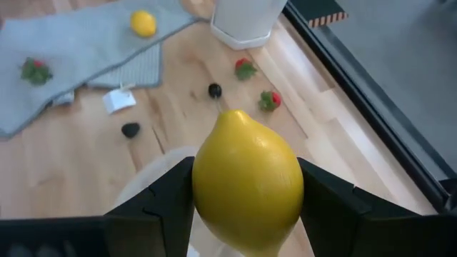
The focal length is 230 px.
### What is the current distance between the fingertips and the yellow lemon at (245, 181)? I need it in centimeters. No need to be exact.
3 centimeters.

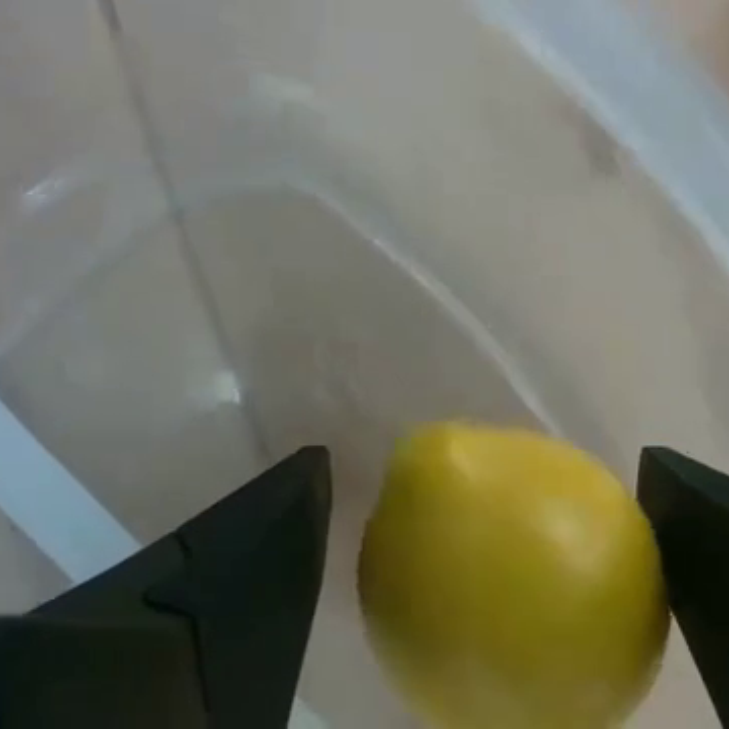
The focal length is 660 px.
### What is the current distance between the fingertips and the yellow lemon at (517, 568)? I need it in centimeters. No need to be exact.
3 centimeters.

